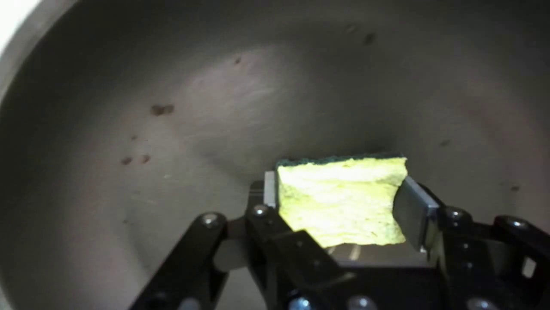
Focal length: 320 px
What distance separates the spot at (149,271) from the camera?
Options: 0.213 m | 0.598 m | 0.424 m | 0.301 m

0.213 m

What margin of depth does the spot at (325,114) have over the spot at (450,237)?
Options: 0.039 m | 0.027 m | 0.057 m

0.057 m

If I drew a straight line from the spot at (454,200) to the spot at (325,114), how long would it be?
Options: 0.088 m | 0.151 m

0.088 m

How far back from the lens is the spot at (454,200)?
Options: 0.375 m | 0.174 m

0.174 m

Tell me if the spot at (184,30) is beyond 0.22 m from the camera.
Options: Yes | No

No

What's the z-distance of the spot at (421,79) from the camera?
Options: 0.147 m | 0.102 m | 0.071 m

0.147 m

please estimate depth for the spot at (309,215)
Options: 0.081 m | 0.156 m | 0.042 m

0.156 m

